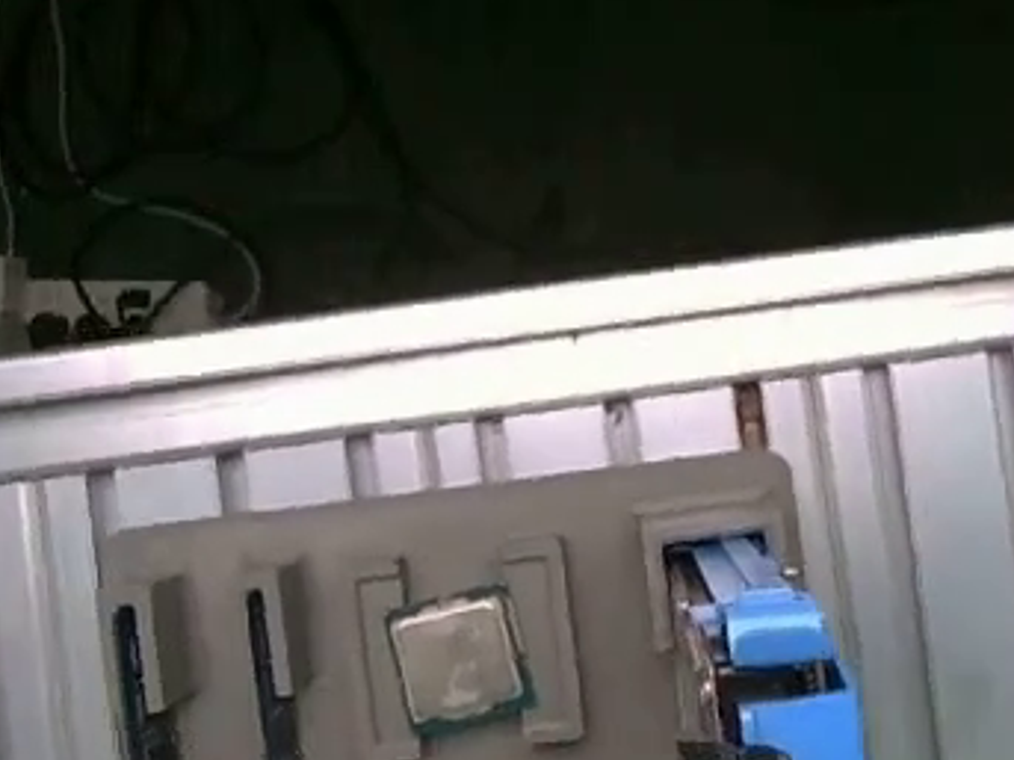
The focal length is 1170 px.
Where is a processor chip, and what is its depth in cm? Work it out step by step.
Pixel: (453, 646)
Endpoints: (444, 598), (474, 721)
Apparent size = sqrt((474 - 444)^2 + (721 - 598)^2) = 127 px
Physical size ≈ 3.7 cm
Depth = focal length * physical size / apparent size = 1170 * 3.7 / 127 = 34.1 cm
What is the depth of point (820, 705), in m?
0.20
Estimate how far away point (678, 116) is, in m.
1.19
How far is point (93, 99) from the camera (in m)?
1.19
